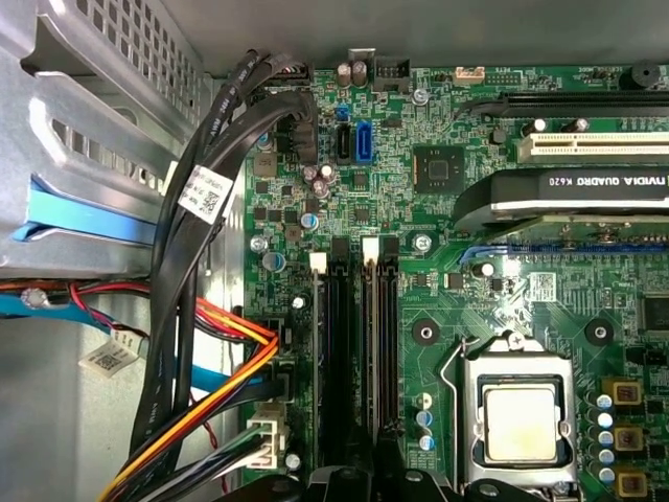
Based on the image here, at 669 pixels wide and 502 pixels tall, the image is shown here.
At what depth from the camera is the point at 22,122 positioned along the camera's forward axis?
0.268 feet

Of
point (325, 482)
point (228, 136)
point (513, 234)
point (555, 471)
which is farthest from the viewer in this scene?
point (555, 471)

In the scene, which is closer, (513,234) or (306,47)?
(513,234)

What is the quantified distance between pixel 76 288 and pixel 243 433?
0.252ft

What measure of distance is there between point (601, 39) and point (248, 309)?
0.188 meters

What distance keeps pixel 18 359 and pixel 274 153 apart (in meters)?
0.159

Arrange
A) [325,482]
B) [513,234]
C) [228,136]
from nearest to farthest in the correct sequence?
[325,482], [228,136], [513,234]

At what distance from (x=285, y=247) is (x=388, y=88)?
83 millimetres

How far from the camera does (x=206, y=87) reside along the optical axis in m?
0.195

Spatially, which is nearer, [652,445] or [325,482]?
[325,482]

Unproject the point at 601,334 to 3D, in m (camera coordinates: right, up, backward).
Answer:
(0.116, -0.034, -0.178)

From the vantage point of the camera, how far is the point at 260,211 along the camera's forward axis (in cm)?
18.4

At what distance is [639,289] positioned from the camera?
0.179 meters

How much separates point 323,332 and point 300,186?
0.064 m

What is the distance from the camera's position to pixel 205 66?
0.193 metres

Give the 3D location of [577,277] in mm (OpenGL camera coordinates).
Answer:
(107, -9, -180)

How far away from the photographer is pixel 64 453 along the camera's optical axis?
197mm

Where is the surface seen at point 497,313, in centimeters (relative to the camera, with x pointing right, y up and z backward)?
(7.1, -2.5, -17.9)

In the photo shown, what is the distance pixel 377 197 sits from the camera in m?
0.183

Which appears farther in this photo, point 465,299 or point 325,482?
point 465,299

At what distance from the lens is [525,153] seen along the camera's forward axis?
174 mm

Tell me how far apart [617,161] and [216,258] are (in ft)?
0.580

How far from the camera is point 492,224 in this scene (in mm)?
140
